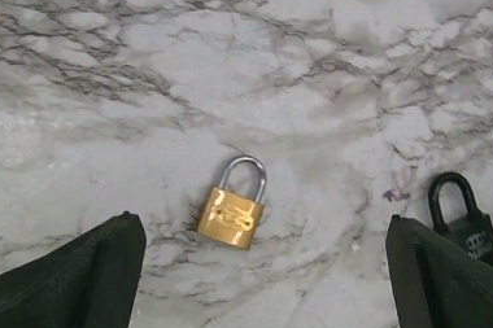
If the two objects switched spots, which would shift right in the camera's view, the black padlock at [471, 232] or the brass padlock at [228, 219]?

the brass padlock

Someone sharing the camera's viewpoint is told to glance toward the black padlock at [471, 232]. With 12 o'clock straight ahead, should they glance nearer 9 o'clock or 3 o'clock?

3 o'clock

